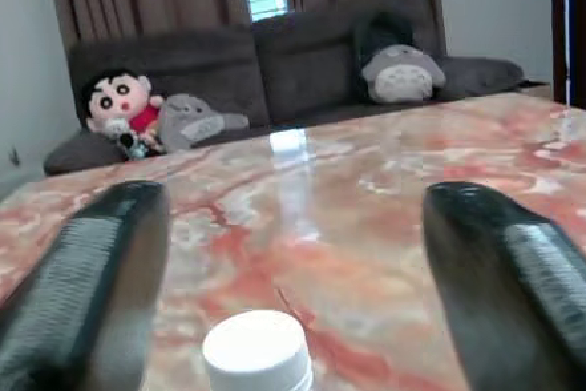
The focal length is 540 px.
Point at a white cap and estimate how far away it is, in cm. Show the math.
Position in the image: (257, 350)
Edges: (209, 377), (309, 353)
Size in pixels = √((309 - 209)² + (377 - 353)²) = 103 px
Real size ≈ 2.7 cm
Depth = focal length × real size / size in pixels = 540 × 2.7 / 103 = 14.2 cm
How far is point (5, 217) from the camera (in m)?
0.77
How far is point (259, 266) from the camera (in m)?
0.48
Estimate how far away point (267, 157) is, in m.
0.81
